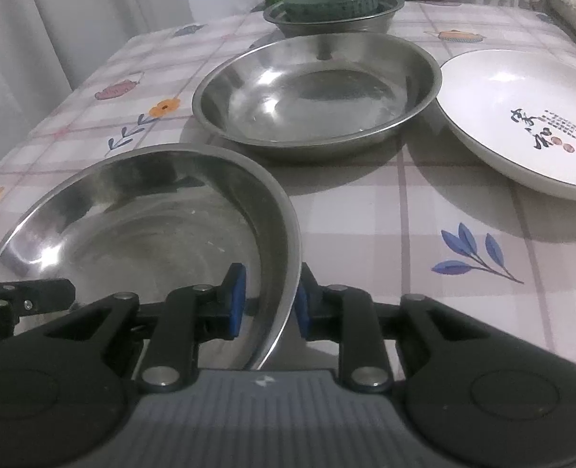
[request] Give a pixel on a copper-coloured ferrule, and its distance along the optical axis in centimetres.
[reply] Not in this picture.
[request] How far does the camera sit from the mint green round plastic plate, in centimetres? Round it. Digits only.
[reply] No mint green round plastic plate in view.
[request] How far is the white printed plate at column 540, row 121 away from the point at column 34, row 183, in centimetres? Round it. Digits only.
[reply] 46
